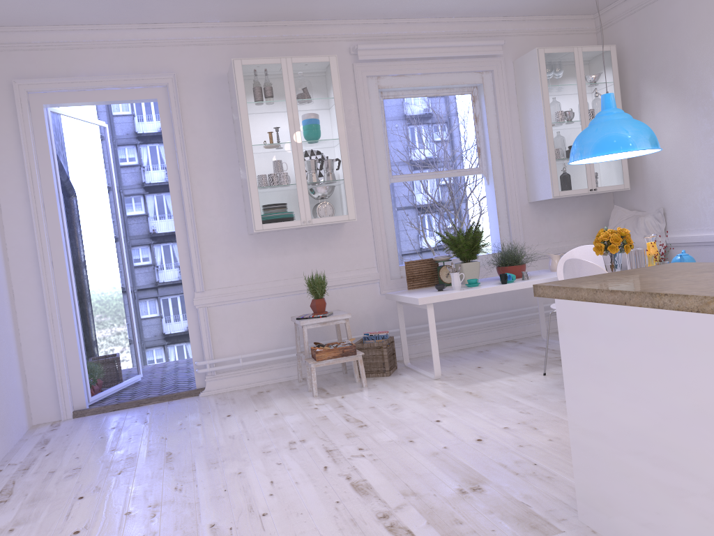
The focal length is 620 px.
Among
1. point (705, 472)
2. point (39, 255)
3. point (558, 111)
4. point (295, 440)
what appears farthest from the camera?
point (558, 111)

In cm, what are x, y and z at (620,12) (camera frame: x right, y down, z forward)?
(240, -232, 564)

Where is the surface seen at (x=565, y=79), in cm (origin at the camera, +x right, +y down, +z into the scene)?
(183, -166, 543)

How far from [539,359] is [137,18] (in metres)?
4.00

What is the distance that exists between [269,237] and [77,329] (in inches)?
65.4

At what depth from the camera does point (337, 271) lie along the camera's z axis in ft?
17.3

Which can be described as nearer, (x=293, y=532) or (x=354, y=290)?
(x=293, y=532)

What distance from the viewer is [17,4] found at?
164 inches

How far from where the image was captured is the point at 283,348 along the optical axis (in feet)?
16.7

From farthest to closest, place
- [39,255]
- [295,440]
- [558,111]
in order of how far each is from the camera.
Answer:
[558,111] → [39,255] → [295,440]

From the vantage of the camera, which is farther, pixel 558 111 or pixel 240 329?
pixel 558 111

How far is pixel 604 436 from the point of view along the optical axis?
2003mm

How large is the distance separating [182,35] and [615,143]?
3.35m

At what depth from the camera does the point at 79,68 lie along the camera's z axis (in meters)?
4.70

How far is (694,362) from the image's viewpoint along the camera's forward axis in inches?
63.1

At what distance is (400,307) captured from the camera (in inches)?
201

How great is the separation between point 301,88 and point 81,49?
1.69m

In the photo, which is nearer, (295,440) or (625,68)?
(295,440)

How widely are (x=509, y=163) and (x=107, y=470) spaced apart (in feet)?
13.7

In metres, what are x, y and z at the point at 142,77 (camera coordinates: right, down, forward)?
(-1.66, -1.48, 4.80)

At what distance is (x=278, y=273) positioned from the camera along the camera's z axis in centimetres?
514

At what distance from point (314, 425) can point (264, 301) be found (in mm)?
1602

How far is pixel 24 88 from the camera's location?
4584mm
